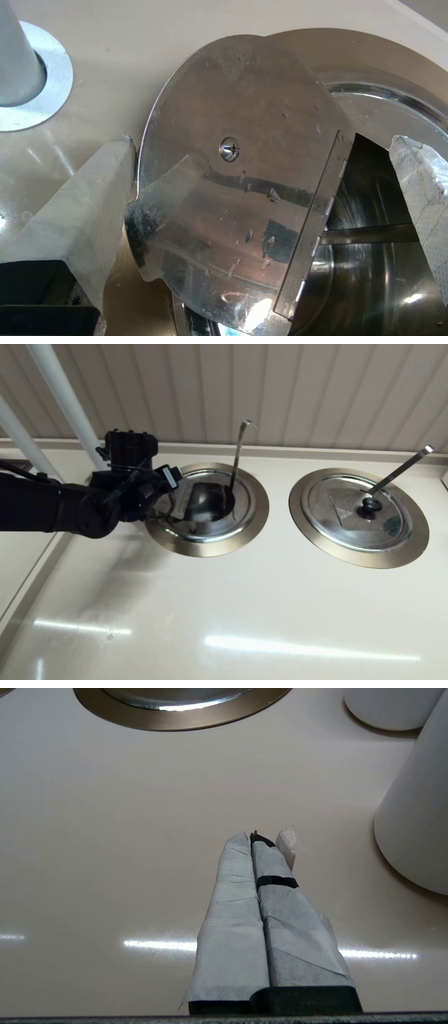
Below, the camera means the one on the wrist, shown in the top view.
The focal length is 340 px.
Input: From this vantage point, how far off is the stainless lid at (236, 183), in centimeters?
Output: 16.0 cm
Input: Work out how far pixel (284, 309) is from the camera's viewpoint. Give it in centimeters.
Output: 17.0 cm
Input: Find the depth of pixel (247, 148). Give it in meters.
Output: 0.163 m
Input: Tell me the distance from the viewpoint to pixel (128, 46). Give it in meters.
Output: 0.194 m
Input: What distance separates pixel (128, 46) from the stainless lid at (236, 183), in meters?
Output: 0.103 m
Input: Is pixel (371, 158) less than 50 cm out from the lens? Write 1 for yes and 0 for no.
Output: 1
